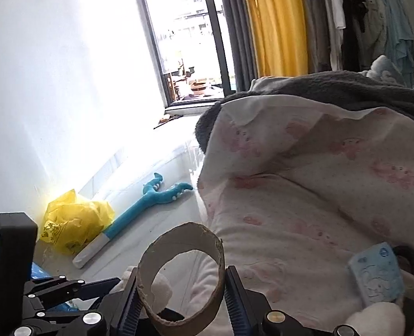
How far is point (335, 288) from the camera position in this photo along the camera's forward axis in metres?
0.191

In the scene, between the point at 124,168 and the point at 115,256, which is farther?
the point at 124,168

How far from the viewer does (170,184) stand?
125.2cm

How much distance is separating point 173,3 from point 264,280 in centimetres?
270.5

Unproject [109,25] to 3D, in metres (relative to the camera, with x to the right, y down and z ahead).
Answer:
(-0.664, -1.086, 1.445)

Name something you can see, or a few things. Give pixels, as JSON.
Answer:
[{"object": "cardboard ring", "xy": [181, 282]}]

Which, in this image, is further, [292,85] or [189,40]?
[189,40]

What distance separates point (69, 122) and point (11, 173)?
0.448 m

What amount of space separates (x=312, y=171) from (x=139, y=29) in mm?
2174

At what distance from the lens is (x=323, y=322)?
0.526ft

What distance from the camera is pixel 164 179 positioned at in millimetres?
1296

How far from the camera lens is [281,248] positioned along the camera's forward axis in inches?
9.71

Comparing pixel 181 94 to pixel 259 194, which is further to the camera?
pixel 181 94

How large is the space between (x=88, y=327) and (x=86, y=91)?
1.462 metres

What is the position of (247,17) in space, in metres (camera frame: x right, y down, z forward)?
(0.330, -1.154, 1.550)

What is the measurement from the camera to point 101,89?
4.568 ft

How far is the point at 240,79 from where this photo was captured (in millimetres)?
1834

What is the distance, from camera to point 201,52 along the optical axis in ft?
9.502
